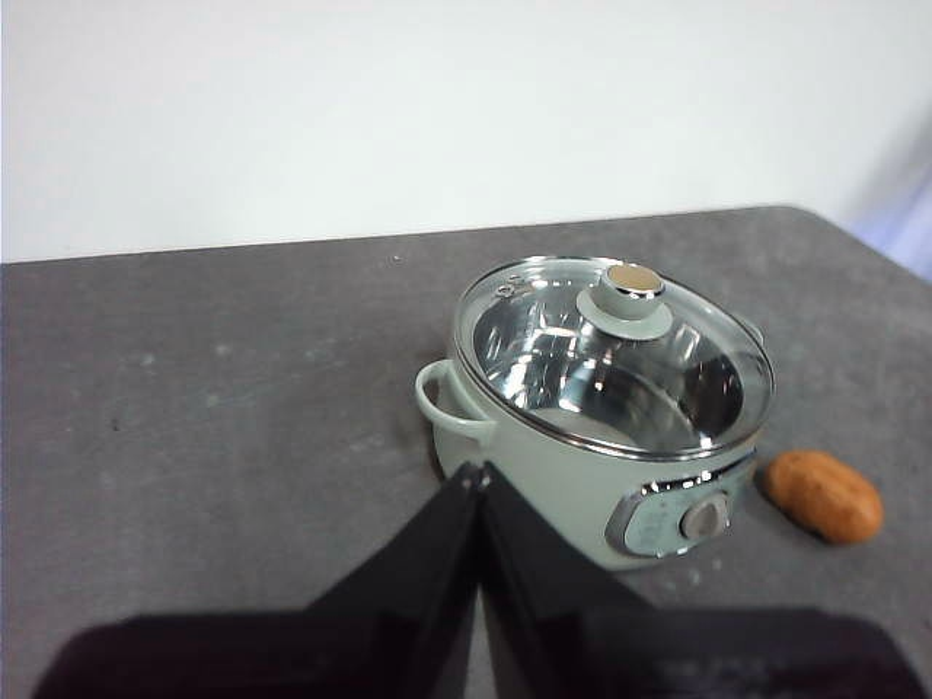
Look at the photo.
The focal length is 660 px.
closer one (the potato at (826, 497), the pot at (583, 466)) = The pot.
